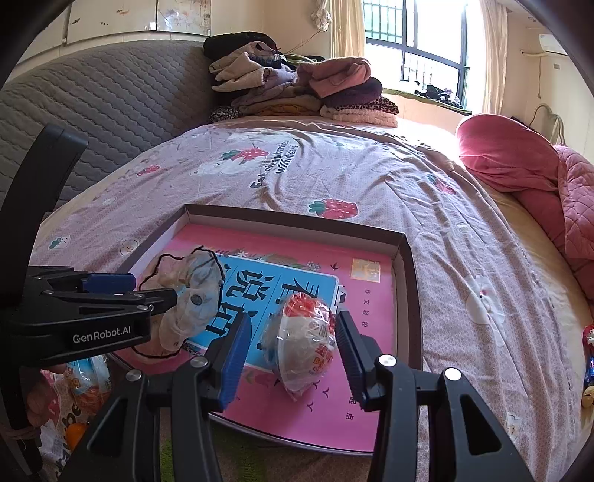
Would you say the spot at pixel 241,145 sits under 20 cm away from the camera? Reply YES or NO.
NO
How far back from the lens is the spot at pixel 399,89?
188.5 cm
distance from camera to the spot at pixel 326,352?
13.4 cm
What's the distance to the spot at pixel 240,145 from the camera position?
54.7 cm
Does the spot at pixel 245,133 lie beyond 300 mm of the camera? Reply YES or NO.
YES
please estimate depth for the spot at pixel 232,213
29.0 cm
